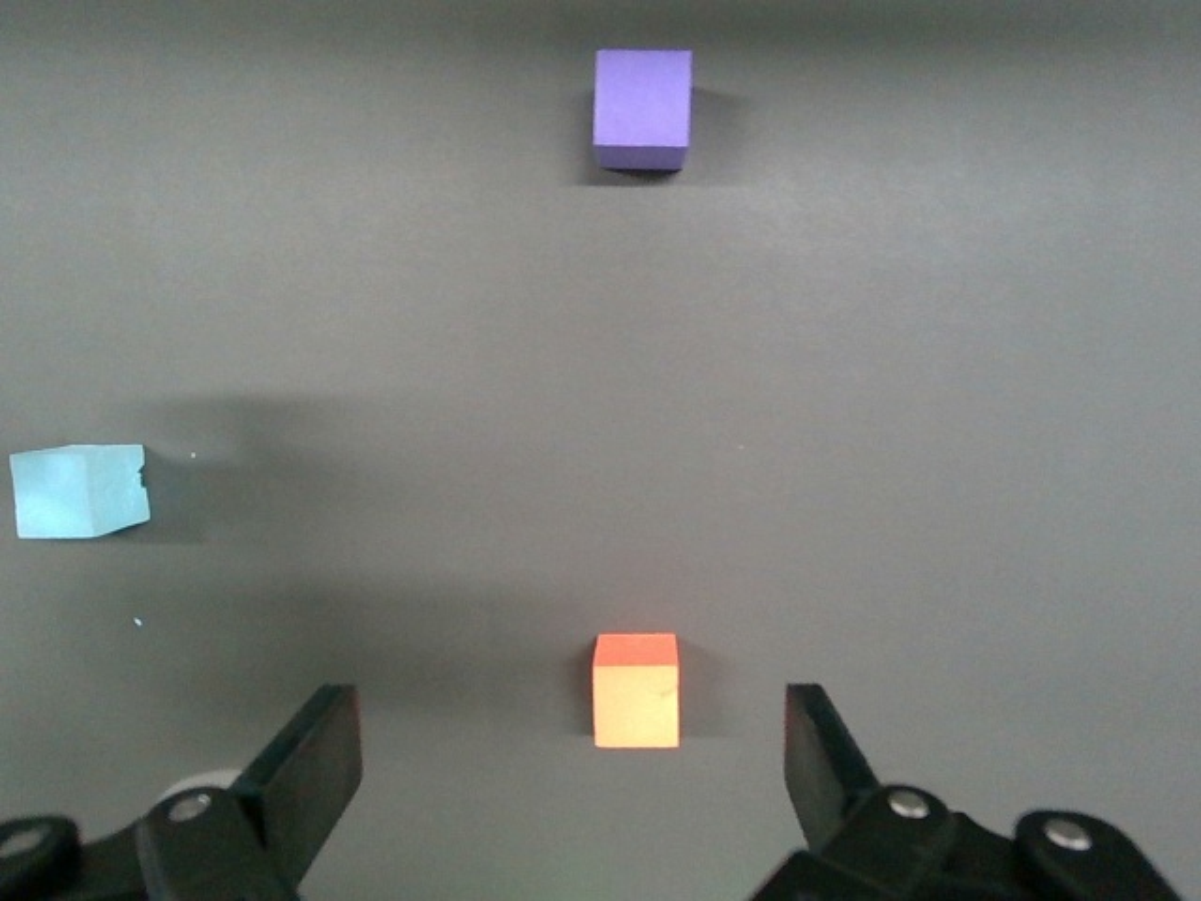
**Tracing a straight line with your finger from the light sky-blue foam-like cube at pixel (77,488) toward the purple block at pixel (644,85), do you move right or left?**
right

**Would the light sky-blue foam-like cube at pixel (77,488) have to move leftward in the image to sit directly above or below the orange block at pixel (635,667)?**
no

